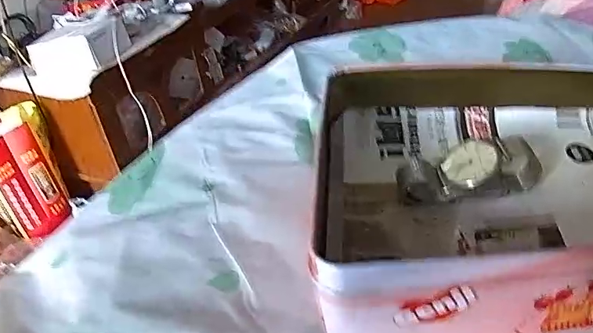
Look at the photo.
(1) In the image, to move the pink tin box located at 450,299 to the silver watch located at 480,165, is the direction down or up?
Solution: up
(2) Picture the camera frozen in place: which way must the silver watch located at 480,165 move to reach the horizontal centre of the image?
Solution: left
